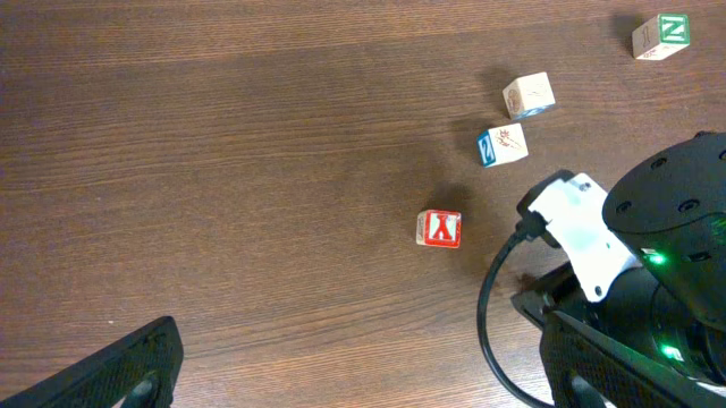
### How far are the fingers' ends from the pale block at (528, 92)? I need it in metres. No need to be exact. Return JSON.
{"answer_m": 0.31}

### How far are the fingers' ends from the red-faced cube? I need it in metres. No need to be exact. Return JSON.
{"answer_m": 0.23}

